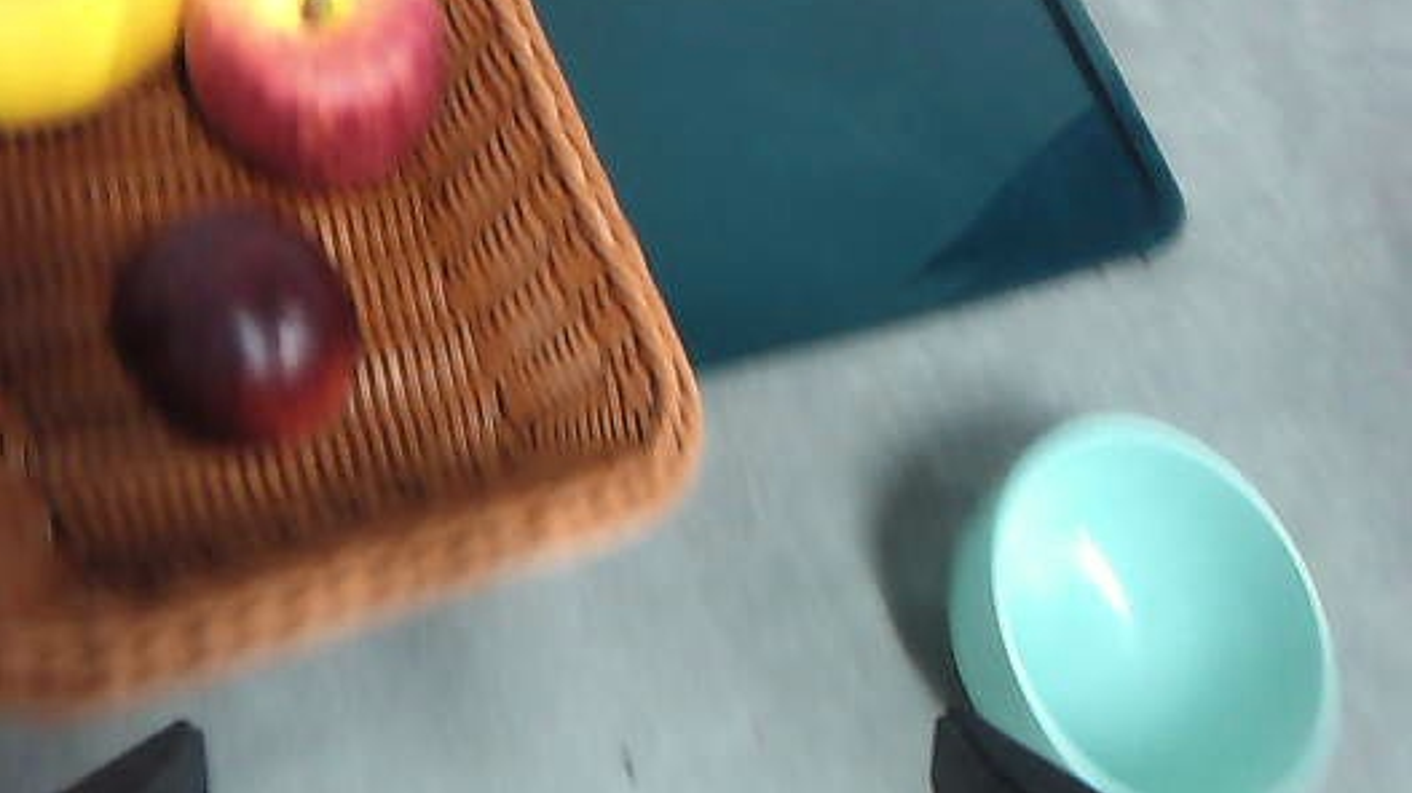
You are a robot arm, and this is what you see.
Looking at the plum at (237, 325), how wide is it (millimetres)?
Just about 54 millimetres.
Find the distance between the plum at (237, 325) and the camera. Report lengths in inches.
11.3 inches.
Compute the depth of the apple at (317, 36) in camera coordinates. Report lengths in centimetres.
It's roughly 31.3 centimetres from the lens.
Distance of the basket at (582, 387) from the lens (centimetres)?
34.2 centimetres or so.
